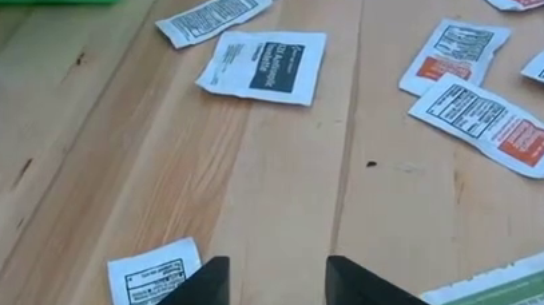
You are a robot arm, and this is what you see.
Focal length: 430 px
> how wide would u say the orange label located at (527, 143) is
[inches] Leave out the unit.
0.6
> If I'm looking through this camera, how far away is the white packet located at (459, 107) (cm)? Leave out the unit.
18.9
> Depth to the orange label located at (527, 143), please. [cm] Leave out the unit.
17.4
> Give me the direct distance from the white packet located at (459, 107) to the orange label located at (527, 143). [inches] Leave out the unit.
1.2
